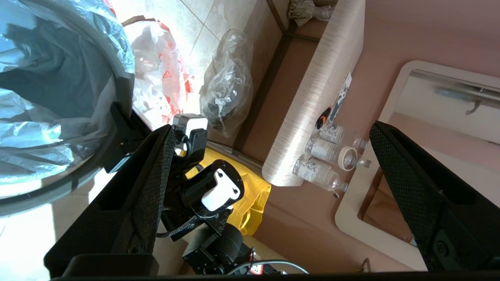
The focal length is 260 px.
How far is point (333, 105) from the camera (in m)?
1.016
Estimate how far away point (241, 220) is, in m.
0.879
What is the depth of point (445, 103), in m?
0.944
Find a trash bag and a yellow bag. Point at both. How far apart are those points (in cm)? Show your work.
Trash bag: pixel (226, 95), depth ≈ 84.8 cm
Yellow bag: pixel (245, 217), depth ≈ 90.3 cm
Offset in the image plane ≈ 43.0 cm
Depth offset = 90.3 − 84.8 = 5.5 cm
Total distance = √(offset in the image plane² + depth offset²) = √(43.0² + 5.5²) = 43.4 cm
